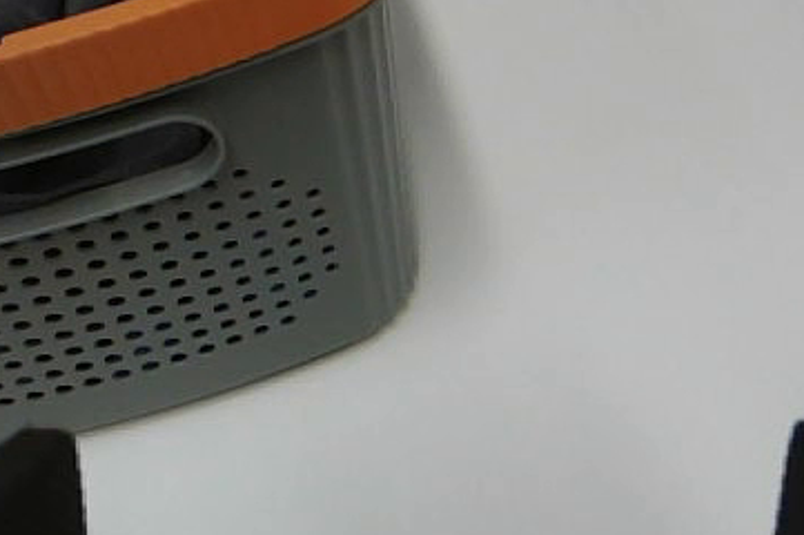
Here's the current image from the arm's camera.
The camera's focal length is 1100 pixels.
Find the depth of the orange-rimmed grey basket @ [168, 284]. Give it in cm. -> 36.5 cm
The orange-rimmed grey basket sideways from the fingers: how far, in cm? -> Left: 8.3 cm
